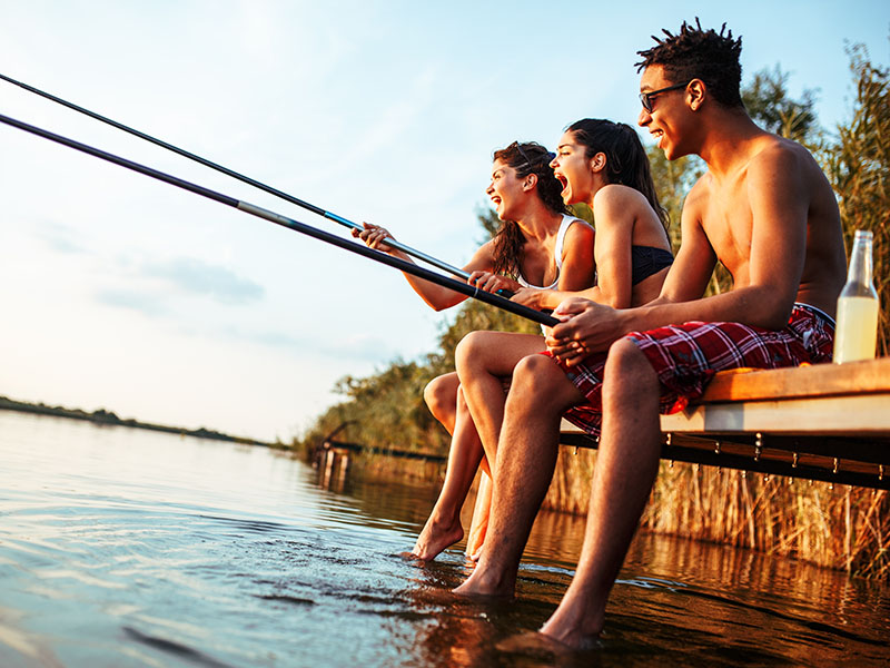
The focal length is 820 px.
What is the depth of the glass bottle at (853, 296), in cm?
164.7
